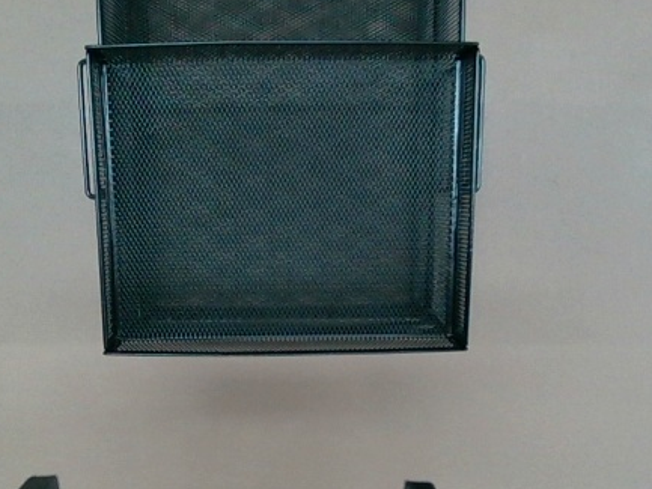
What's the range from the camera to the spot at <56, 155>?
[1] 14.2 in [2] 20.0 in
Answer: 2
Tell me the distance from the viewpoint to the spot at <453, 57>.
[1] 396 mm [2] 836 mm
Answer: 1
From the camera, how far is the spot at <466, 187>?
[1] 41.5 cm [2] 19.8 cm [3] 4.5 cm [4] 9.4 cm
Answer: 1
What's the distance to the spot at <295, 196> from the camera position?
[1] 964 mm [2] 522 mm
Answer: 2
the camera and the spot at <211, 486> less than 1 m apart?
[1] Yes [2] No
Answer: 1
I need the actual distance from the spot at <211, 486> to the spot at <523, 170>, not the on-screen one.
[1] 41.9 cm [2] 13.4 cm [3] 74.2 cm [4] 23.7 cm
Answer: 1
